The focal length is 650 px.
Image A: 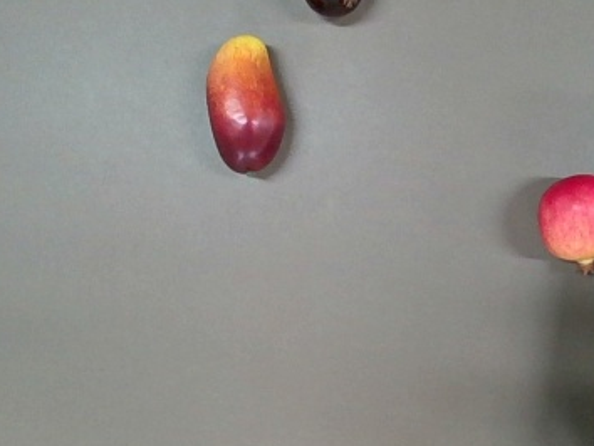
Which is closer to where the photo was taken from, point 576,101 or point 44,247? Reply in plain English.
Point 576,101 is nearer.
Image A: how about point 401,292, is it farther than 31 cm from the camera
Yes
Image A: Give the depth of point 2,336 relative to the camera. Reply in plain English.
It's about 70.4 cm away.
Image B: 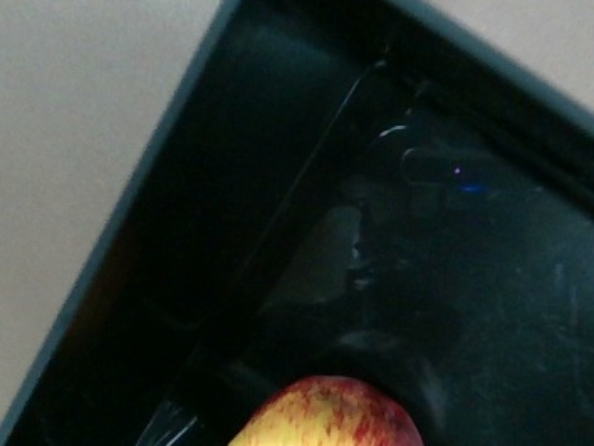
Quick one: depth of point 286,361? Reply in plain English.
It's roughly 25.9 cm from the lens.
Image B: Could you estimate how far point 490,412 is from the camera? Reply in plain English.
I'd estimate 23.5 cm.
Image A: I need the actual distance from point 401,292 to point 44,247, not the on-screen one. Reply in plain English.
About 36.5 cm apart.
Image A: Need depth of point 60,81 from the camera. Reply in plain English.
Close to 67.7 cm.
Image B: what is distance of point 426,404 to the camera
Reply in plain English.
Looks like 24.3 cm.
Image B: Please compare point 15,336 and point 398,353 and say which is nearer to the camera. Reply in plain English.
Point 398,353, it seems.
